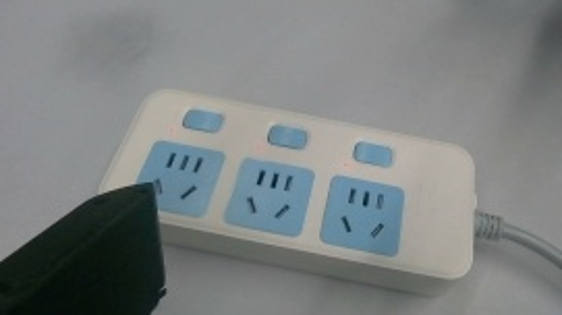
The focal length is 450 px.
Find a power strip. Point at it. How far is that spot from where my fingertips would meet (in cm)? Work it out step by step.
Where the fingertips would meet: at (376, 197), depth ≈ 11.4 cm
Power strip: at (297, 191), depth ≈ 20.3 cm
Forward = object depth − fingertip depth = 20.3 − 11.4 = 8.9 cm
Right of the fingertips ≈ -2.8 cm
Down from the fingertips ≈ 0.3 cm
Straight-line distance = √(forward² + right² + down²) = √(8.9² + (-2.8)² + 0.3²) = 9.3 cm
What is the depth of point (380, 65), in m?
0.29
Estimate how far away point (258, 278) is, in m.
0.21
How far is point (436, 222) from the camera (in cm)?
20.0
